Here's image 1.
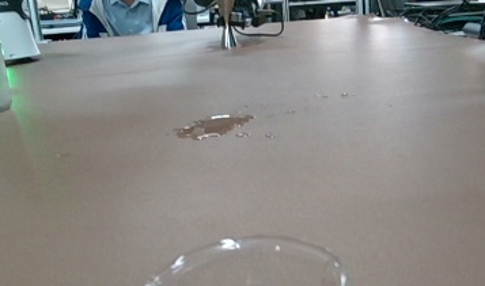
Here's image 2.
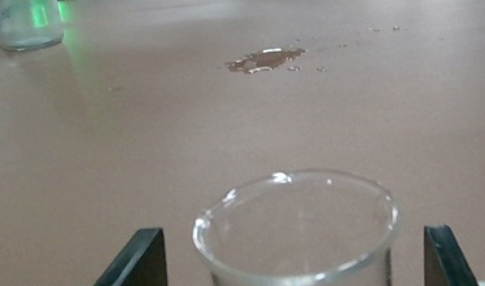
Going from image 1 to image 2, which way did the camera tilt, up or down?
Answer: down
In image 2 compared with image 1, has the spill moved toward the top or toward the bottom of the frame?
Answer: toward the top
